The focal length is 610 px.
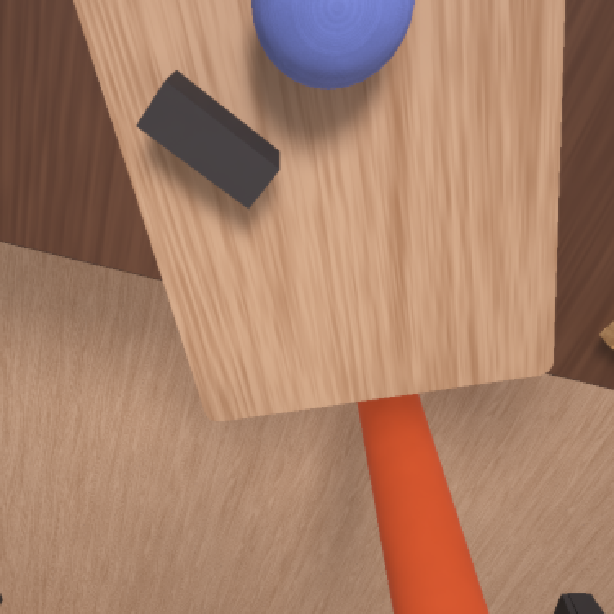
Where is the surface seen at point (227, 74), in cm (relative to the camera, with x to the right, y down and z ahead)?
(-4.3, -12.5, 32.8)

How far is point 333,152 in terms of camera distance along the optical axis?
351 mm

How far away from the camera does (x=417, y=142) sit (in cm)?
35.1

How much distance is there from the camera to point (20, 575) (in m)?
1.47

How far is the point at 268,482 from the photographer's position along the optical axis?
1334 millimetres

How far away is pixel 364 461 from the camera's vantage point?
1312mm

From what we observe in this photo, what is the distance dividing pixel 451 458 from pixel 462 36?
1112mm

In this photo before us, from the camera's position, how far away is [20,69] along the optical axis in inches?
12.70

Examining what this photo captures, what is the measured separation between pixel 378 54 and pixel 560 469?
1.26 m

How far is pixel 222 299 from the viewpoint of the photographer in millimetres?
393

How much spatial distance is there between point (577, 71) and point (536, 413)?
1036 mm

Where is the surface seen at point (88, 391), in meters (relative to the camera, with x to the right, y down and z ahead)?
(-0.444, 0.171, 1.202)

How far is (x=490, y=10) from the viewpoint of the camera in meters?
0.32
